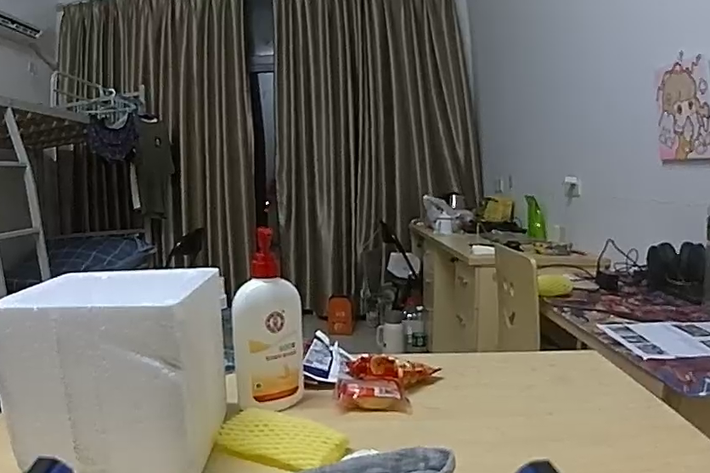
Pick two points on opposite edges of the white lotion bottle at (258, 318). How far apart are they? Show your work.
Actual size ≈ 7.3 cm
Edges: (232, 320), (301, 317)
Apparent size = √((301 - 232)² + (320 - 317)²) = 69 px
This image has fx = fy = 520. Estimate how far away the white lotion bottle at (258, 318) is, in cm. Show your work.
Distance from the camera = focal length · actual size / apparent size = 520 · 7.3 / 69 = 55.0 cm
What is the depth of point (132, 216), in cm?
388.7
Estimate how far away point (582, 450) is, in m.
0.429
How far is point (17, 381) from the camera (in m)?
0.390
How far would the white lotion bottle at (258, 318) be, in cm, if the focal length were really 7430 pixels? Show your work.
Distance from the camera = focal length · actual size / apparent size = 7430 · 7.3 / 69 = 786.1 cm
